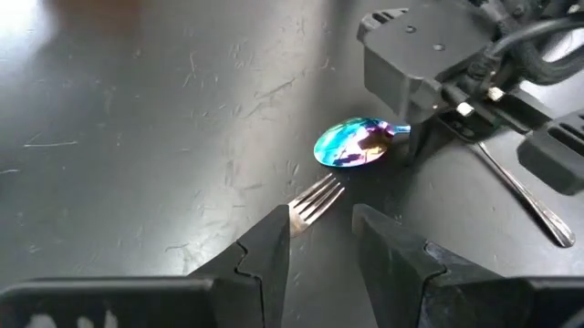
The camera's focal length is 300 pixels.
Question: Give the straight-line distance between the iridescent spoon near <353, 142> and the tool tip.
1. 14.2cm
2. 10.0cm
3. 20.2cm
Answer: 1. 14.2cm

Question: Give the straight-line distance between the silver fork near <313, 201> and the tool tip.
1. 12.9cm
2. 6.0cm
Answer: 1. 12.9cm

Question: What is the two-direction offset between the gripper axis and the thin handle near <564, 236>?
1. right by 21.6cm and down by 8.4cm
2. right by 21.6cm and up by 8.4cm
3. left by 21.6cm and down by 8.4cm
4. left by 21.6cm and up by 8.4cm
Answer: 1. right by 21.6cm and down by 8.4cm

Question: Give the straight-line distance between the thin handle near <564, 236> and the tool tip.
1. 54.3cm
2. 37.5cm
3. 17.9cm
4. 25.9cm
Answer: 4. 25.9cm

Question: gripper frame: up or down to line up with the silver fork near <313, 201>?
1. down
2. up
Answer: 1. down

